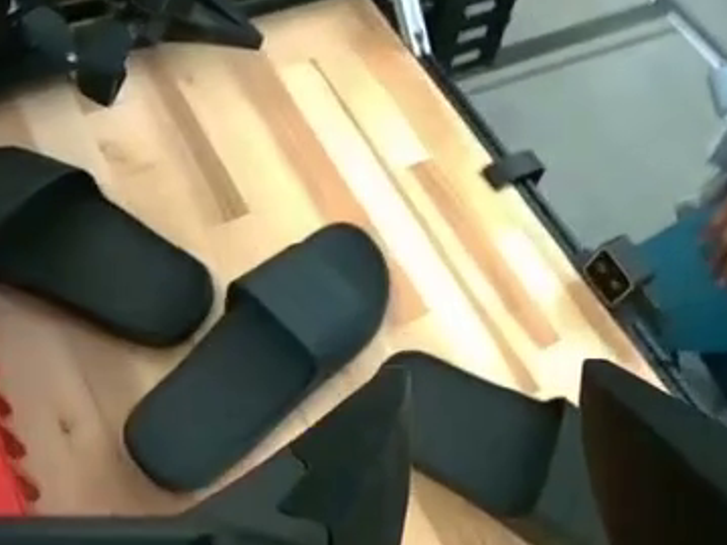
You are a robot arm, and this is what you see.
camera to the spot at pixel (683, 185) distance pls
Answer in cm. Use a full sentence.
The spot at pixel (683, 185) has a depth from the camera of 177.6 centimetres.
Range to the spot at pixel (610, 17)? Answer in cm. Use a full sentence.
From the lens, the spot at pixel (610, 17) is about 216.3 centimetres away.
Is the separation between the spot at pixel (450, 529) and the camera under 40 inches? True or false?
true
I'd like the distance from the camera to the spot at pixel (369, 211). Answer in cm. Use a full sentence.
The spot at pixel (369, 211) has a depth from the camera of 61.5 centimetres.
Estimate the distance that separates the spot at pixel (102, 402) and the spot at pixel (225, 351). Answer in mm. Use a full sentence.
The segment joining the spot at pixel (102, 402) and the spot at pixel (225, 351) has a length of 98 millimetres.
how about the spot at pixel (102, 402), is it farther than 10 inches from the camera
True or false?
true
